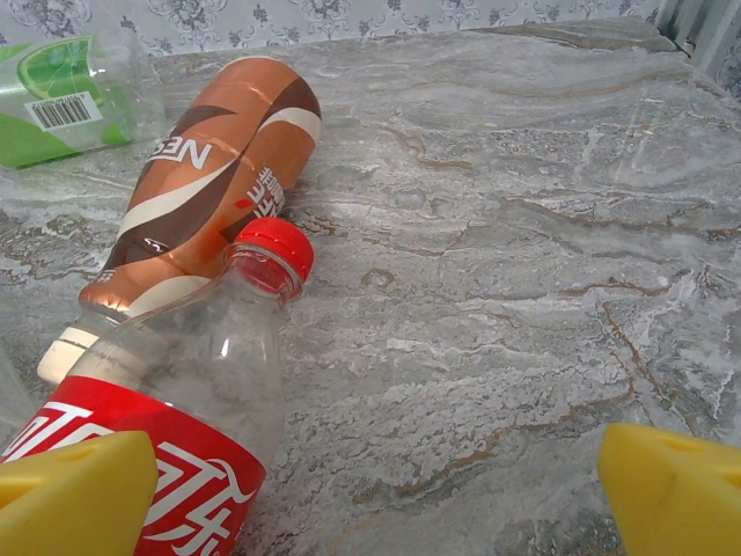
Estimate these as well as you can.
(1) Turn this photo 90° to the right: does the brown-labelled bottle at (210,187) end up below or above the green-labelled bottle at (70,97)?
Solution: below
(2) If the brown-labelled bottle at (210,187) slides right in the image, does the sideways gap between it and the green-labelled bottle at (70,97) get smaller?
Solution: no
